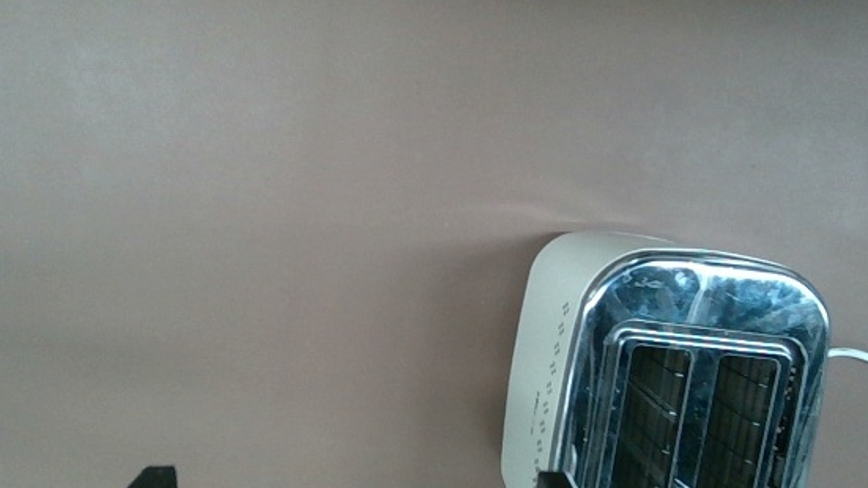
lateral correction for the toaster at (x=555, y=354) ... right
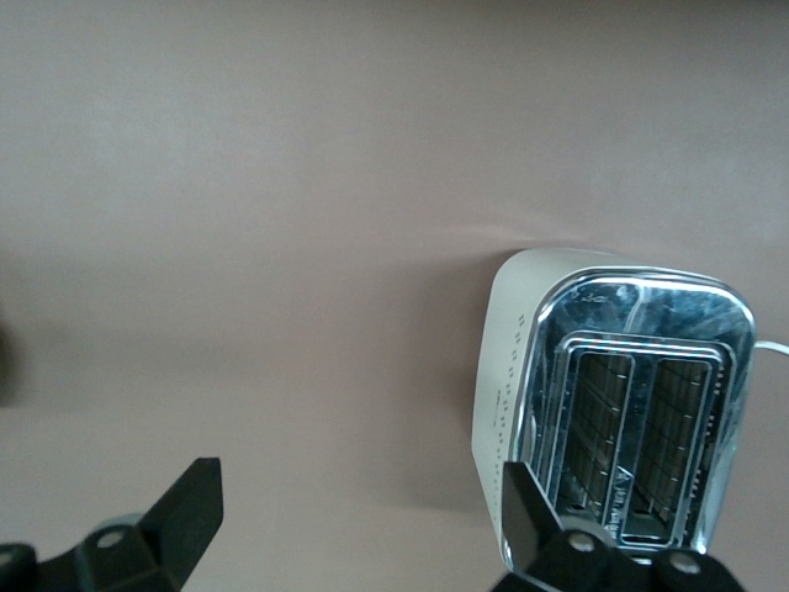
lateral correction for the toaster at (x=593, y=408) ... right
